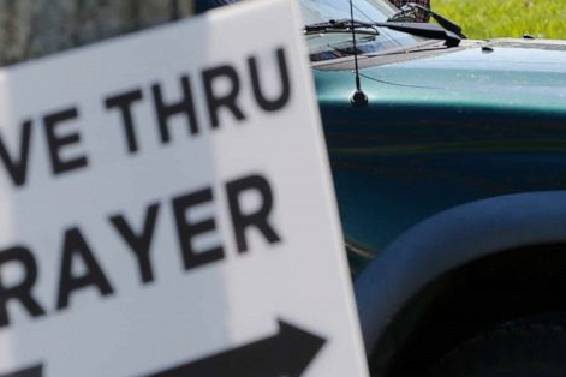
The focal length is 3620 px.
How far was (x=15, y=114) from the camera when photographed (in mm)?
4008

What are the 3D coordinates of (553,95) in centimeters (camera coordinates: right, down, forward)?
(53, -18, 712)

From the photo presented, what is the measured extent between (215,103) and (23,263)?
288 millimetres

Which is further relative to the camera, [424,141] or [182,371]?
[424,141]

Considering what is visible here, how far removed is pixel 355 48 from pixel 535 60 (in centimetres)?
72

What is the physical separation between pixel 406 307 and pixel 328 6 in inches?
61.0

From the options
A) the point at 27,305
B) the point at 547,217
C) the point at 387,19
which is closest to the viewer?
the point at 27,305

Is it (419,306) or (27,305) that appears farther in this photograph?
(419,306)

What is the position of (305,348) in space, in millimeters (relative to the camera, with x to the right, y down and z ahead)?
(26, 185, 4169)

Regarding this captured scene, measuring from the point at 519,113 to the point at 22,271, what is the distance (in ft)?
10.1

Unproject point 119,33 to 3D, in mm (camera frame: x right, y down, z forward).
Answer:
(-192, -182, 4236)

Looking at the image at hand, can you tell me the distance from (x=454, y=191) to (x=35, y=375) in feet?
9.79

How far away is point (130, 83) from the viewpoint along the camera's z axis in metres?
4.07

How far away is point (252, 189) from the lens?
410 cm

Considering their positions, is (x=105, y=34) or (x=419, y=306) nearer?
(x=105, y=34)

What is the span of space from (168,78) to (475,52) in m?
4.12

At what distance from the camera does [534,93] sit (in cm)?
715

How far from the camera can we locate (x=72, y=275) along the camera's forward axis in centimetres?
405

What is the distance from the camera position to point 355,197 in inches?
276

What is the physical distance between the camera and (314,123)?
4.15 meters

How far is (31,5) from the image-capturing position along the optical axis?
13.9ft

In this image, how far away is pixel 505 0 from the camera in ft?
96.2

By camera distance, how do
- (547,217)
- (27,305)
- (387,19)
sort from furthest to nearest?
(387,19)
(547,217)
(27,305)
